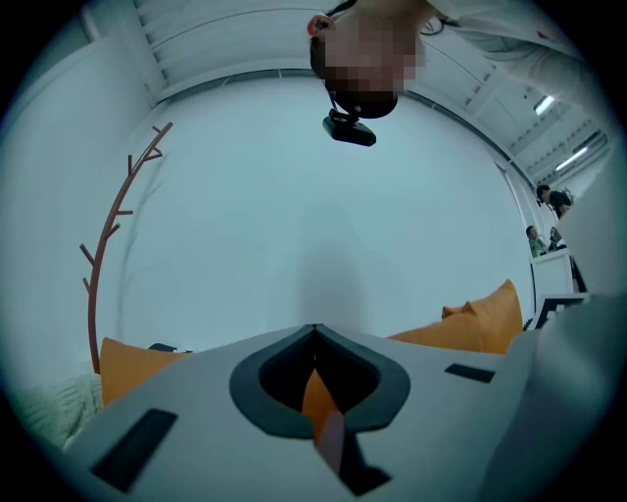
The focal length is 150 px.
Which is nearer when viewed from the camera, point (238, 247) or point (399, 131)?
point (238, 247)

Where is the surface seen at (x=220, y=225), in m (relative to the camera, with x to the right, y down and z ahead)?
(-0.335, -0.093, 0.481)

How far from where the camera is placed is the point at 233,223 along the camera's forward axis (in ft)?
1.596

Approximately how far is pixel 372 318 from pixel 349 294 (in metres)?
0.114

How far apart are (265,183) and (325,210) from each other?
26.3cm

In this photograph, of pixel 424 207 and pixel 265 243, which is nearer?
pixel 265 243

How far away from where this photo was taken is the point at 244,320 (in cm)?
41.0

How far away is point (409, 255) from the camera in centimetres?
50.4

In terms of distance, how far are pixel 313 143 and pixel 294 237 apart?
500mm

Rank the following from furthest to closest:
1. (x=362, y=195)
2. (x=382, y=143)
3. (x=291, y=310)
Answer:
(x=382, y=143) > (x=362, y=195) > (x=291, y=310)

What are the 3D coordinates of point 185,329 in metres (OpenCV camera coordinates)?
(-0.438, 0.269, 0.377)

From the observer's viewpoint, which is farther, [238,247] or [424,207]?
[424,207]

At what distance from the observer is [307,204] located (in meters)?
0.525

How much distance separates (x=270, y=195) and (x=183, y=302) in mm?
500

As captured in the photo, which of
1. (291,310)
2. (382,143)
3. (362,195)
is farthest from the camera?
(382,143)

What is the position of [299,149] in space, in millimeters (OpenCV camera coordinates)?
(-65, -474, 604)

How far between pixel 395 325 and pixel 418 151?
3.241 feet

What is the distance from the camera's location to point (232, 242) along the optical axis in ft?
1.535

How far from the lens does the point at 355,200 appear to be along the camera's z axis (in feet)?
1.792

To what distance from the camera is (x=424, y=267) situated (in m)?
0.498

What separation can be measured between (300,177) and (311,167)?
3.08 inches

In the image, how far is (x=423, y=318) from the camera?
44.9cm

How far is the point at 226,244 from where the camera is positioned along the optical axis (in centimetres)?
46.5
